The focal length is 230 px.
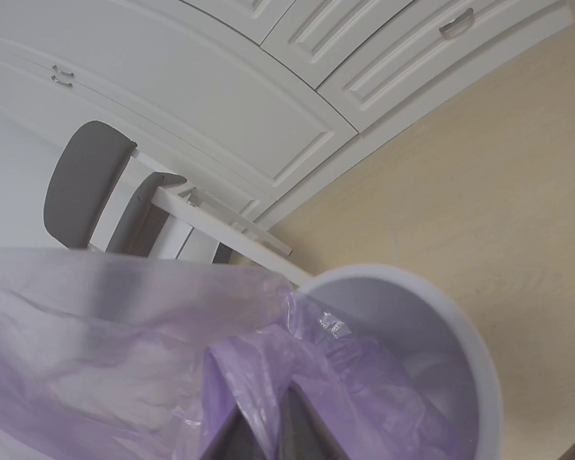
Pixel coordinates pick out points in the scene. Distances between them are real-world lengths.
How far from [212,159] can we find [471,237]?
791 millimetres

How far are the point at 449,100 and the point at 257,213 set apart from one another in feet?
2.620

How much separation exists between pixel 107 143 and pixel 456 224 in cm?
84.3

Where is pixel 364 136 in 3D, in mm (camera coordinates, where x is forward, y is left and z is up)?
(676, -238, 288)

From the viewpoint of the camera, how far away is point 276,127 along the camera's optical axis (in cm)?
68.4

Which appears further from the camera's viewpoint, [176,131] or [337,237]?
[176,131]

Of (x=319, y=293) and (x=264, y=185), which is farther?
(x=264, y=185)

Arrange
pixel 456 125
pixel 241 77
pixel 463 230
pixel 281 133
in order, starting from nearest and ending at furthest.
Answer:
pixel 463 230 → pixel 456 125 → pixel 241 77 → pixel 281 133

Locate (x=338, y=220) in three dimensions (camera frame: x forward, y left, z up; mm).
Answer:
(673, -152, 31)

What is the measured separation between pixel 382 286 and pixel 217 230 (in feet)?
0.783

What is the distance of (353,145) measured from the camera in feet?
2.316

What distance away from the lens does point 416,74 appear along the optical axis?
19.62 inches

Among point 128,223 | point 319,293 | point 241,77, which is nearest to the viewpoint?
point 319,293

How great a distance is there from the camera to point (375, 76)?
529mm

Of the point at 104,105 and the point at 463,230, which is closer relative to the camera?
the point at 463,230

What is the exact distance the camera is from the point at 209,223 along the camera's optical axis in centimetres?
31.7

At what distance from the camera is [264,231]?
0.743m

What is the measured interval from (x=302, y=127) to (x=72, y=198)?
714mm

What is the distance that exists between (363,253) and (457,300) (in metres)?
0.245

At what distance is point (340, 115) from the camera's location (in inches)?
24.79

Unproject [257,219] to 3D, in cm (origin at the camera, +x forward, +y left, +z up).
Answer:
(102.4, 13.3, 5.0)

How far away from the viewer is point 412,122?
1.998 feet

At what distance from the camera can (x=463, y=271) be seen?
31.1cm
